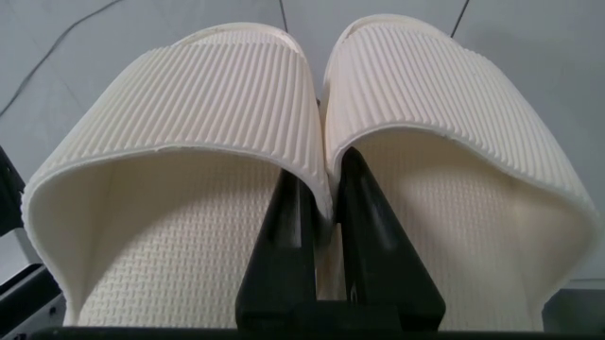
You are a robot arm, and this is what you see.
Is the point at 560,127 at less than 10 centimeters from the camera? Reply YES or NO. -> NO.
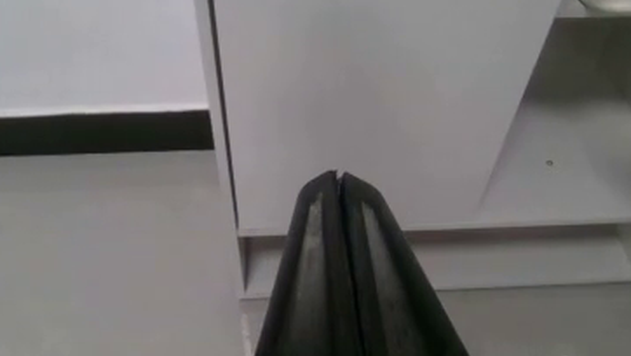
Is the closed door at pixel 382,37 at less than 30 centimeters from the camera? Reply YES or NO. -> NO.
